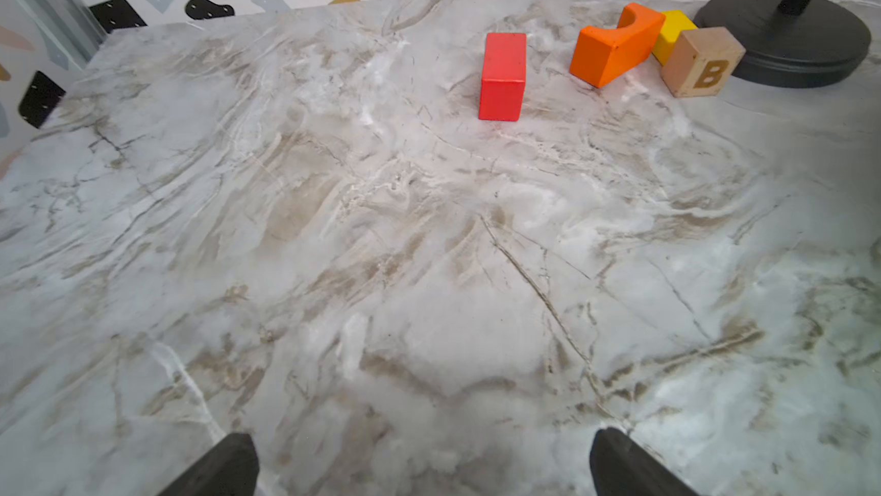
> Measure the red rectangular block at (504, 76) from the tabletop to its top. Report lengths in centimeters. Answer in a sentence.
I'd say 3.0 cm.
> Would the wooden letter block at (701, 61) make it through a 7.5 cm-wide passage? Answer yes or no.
yes
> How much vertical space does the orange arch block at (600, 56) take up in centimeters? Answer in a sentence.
It's 3.1 cm tall.
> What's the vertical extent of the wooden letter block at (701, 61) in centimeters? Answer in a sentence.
It stands 3.1 cm high.
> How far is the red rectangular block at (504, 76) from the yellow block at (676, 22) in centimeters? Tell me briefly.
About 16.5 cm, straight-line.
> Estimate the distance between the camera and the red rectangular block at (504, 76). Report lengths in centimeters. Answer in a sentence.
I'd estimate 21.8 cm.
